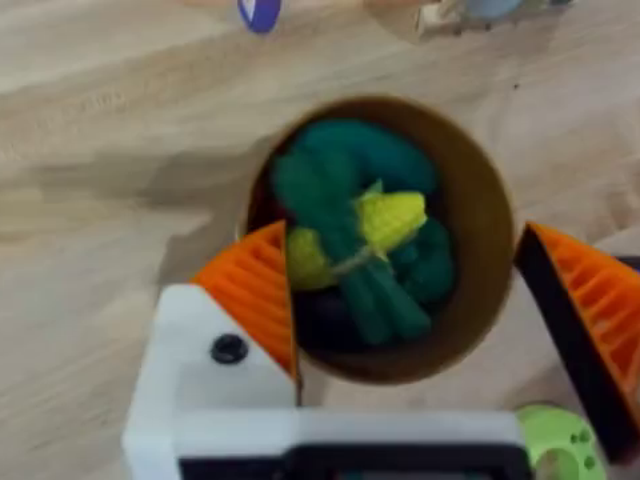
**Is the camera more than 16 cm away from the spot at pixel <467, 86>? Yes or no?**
Yes

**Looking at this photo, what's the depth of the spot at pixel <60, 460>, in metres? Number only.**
0.265

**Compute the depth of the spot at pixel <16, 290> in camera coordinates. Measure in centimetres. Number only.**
27.0

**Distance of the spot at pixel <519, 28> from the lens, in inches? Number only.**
15.9

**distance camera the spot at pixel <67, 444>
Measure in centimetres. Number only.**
26.7

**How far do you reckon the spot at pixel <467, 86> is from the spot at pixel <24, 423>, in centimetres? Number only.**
37.5

